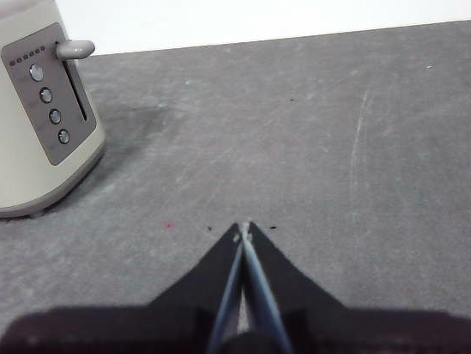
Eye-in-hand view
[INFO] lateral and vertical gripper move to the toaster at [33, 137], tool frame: Left 18 centimeters / down 3 centimeters.
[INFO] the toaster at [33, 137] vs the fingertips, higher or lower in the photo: Higher.
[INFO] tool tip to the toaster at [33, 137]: 28 centimeters.
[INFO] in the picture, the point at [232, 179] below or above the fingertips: Above.
